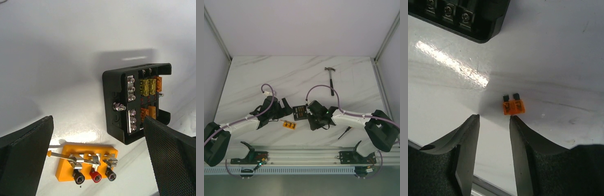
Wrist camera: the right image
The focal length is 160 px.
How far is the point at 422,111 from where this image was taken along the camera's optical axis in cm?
16.3

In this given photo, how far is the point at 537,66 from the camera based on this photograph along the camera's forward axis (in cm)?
12.8

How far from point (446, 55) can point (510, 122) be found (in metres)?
0.078

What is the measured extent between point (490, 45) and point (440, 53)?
44 mm

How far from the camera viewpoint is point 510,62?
0.128 metres

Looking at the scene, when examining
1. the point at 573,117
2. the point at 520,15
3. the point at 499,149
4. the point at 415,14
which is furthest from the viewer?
the point at 499,149

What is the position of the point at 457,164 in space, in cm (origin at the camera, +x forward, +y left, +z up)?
(6.3, 2.0, -2.7)

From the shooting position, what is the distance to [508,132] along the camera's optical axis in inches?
6.36

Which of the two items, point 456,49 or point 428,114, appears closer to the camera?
point 456,49

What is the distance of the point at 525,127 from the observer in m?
0.110

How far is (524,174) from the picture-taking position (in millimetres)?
75

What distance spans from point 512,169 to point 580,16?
0.164m

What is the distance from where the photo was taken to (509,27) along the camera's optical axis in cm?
11.6

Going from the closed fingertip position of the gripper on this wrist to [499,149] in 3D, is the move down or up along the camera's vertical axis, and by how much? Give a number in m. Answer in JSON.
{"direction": "down", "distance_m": 0.037}

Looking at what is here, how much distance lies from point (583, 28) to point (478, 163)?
171mm

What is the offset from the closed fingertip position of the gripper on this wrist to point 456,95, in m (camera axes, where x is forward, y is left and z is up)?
(0.000, 0.033, 0.021)

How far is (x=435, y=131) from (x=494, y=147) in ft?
0.222

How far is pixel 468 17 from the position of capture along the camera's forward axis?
93mm

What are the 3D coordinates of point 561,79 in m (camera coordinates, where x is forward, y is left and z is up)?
(0.130, -0.044, 0.015)

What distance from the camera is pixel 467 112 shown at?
0.511ft

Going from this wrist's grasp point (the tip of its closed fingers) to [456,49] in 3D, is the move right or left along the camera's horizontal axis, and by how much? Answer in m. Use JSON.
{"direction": "left", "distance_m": 0.026}

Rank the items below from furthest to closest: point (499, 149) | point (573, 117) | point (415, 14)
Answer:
point (499, 149)
point (573, 117)
point (415, 14)

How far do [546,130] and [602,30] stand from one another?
0.093m

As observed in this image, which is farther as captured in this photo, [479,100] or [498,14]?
[479,100]

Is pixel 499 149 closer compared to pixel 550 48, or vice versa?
pixel 550 48

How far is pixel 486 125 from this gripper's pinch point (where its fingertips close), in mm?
16

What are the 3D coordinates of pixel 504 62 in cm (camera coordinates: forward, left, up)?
(12.8, 0.1, 2.8)
